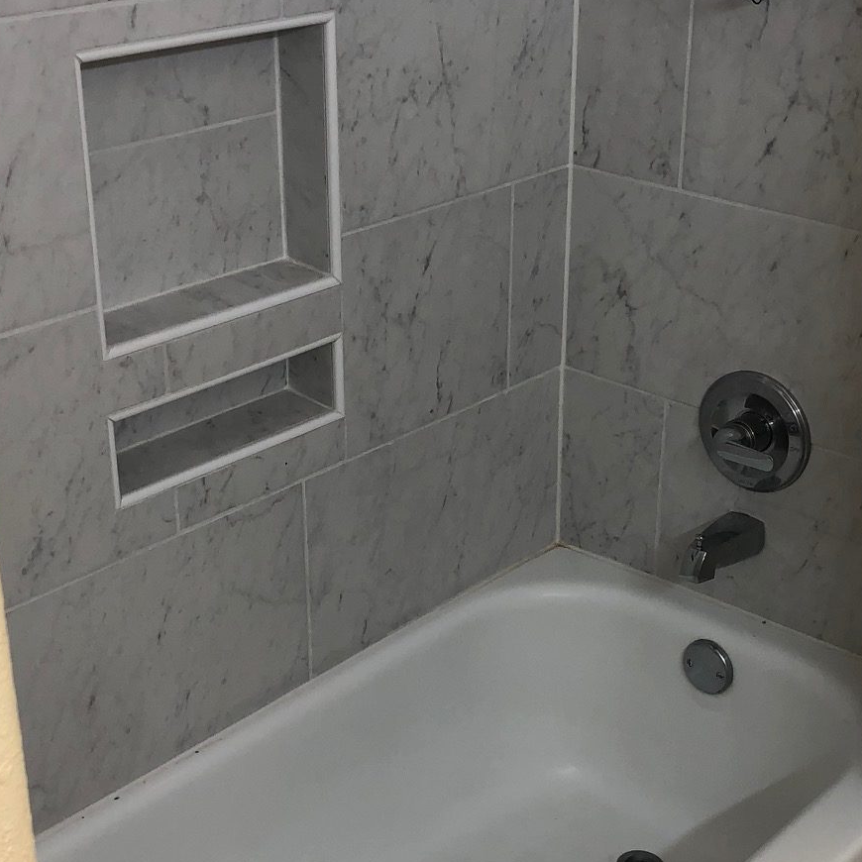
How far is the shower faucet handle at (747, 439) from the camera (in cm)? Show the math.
Endpoints: (754, 371), (754, 492)
True span ≈ 16.5 cm
Apparent span = 492 - 371 = 121 px
Focal length ≈ 1620 px
Depth = focal length · true span / apparent span = 1620 · 16.5 / 121 = 220.9 cm
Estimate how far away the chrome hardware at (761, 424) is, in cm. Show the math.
Endpoints: (754, 371), (754, 492)
True span ≈ 16.5 cm
Apparent span = 492 - 371 = 121 px
Depth = focal length · true span / apparent span = 1620 · 16.5 / 121 = 220.9 cm
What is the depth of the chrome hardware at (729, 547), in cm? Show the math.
Endpoints: (682, 572), (765, 527)
True span ≈ 13.3 cm
Apparent span = √((765 - 682)² + (572 - 527)²) = 94 px
Depth = focal length · true span / apparent span = 1620 · 13.3 / 94 = 229.2 cm
